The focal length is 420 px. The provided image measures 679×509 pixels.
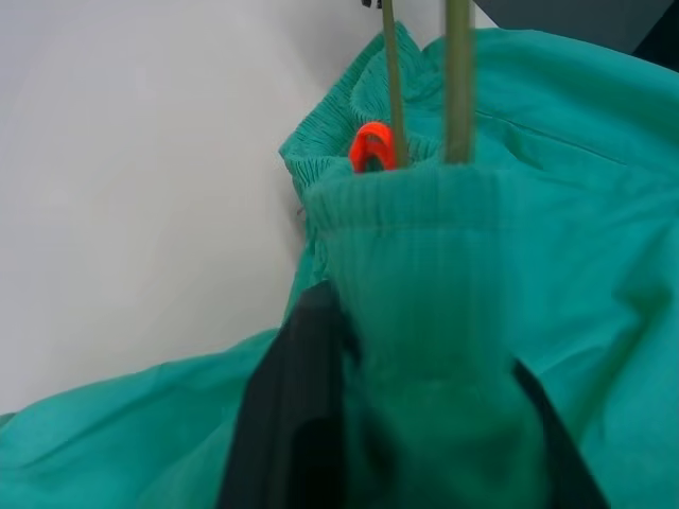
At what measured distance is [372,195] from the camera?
6.3cm

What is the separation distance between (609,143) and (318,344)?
180 mm

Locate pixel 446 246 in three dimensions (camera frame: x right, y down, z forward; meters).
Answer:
(0.015, -0.001, 0.057)

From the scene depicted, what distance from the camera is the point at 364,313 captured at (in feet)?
0.212

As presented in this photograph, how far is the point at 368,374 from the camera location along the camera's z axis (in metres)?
0.064

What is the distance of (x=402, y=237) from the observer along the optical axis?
2.38 inches

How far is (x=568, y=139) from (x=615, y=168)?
0.024 m

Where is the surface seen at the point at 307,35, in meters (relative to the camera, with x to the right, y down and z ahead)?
(-0.022, -0.152, 0.285)

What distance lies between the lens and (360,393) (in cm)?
6.5

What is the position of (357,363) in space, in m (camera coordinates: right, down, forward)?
(0.003, 0.017, 0.066)

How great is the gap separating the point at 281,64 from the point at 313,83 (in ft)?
0.108

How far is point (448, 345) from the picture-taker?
0.192 ft

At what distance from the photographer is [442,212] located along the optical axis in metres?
0.057

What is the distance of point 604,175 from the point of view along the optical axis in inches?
6.83

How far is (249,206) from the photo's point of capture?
8.88 inches
